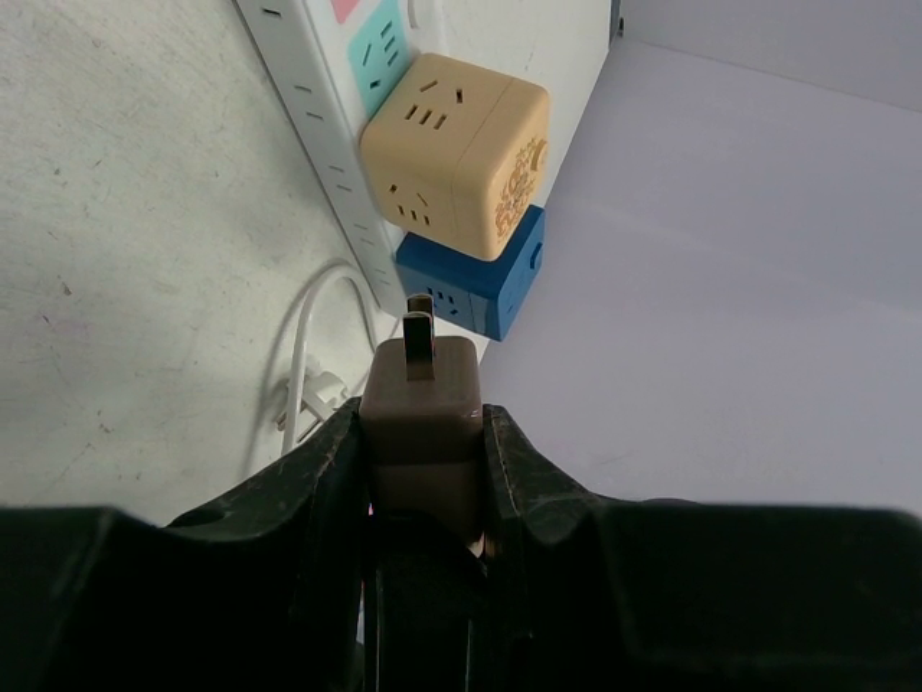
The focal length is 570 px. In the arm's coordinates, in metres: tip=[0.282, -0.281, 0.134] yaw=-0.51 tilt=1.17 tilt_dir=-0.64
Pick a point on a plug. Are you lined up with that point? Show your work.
Plug: at (421, 411)
Spot straight below the gripper: (102, 284)
Offset right in the image ≈ -0.012 m (measured in the arm's xy plane; from this camera angle, the point appears right of the landing spot)
Offset up in the image ≈ 0.028 m (measured in the arm's xy plane; from this camera angle, the point appears below the landing spot)
Image right, in the arm's axes = (cos(yaw), sin(yaw)) = (cos(-0.51), sin(-0.51)) = (0.873, -0.488)
Image up, in the arm's axes = (-sin(yaw), cos(yaw)) = (0.488, 0.873)
Move = offset right × image right + offset up × image up = -0.012 × (0.873, -0.488) + 0.028 × (0.488, 0.873) = (0.003, 0.030) m
New position = tip + move = (0.282, -0.281) + (0.003, 0.030) = (0.285, -0.251) m
Distance to move = √(0.003² + 0.030²) = 0.030 m
Lined up (within 0.02 m)? 0.030 ≥ 0.02, so no
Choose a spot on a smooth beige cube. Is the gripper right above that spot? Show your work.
Smooth beige cube: at (455, 143)
Spot straight below the gripper: (102, 284)
Offset right in the image ≈ 0.103 m
Offset up in the image ≈ 0.000 m
Image right, in the arm's axes = (cos(yaw), sin(yaw)) = (cos(-0.51), sin(-0.51)) = (0.873, -0.488)
Image up, in the arm's axes = (-sin(yaw), cos(yaw)) = (0.488, 0.873)
Move = offset right × image right + offset up × image up = 0.103 × (0.873, -0.488) + 0.000 × (0.488, 0.873) = (0.090, -0.050) m
New position = tip + move = (0.282, -0.281) + (0.090, -0.050) = (0.372, -0.331) m
Distance to move = √(0.090² + (-0.050)²) = 0.103 m
Lined up (within 0.02 m)? 0.103 ≥ 0.02, so no
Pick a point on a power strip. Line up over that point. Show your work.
Power strip: at (334, 54)
Spot straight below the gripper: (102, 284)
Offset right in the image ≈ 0.093 m
Offset up in the image ≈ 0.032 m
Image right, in the arm's axes = (cos(yaw), sin(yaw)) = (cos(-0.51), sin(-0.51)) = (0.873, -0.488)
Image up, in the arm's axes = (-sin(yaw), cos(yaw)) = (0.488, 0.873)
Move = offset right × image right + offset up × image up = 0.093 × (0.873, -0.488) + 0.032 × (0.488, 0.873) = (0.097, -0.017) m
New position = tip + move = (0.282, -0.281) + (0.097, -0.017) = (0.379, -0.298) m
Distance to move = √(0.097² + (-0.017)²) = 0.098 m
Lined up already (within 0.02 m)? 0.098 ≥ 0.02, so no
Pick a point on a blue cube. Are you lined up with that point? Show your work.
Blue cube: at (476, 294)
Spot straight below the gripper: (102, 284)
Offset right in the image ≈ 0.106 m
Offset up in the image ≈ -0.087 m
Image right, in the arm's axes = (cos(yaw), sin(yaw)) = (cos(-0.51), sin(-0.51)) = (0.873, -0.488)
Image up, in the arm's axes = (-sin(yaw), cos(yaw)) = (0.488, 0.873)
Move = offset right × image right + offset up × image up = 0.106 × (0.873, -0.488) + (-0.087) × (0.488, 0.873) = (0.050, -0.128) m
New position = tip + move = (0.282, -0.281) + (0.050, -0.128) = (0.332, -0.409) m
Distance to move = √(0.050² + (-0.128)²) = 0.137 m
Lined up (within 0.02 m)? 0.137 ≥ 0.02, so no
